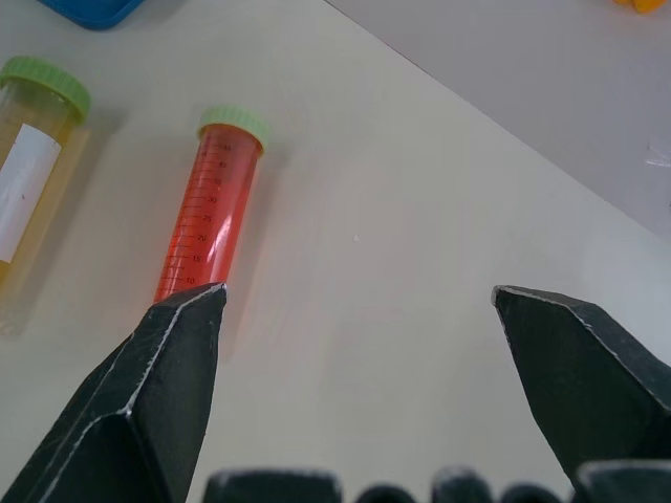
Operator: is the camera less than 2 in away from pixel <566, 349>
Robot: Nope.
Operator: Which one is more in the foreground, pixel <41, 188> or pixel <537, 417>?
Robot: Pixel <537, 417>.
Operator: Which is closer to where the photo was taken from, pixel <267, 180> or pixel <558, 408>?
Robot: Pixel <558, 408>.
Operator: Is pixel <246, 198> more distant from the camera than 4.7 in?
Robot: Yep.
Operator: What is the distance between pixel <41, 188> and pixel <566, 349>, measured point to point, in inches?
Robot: About 8.1 in.
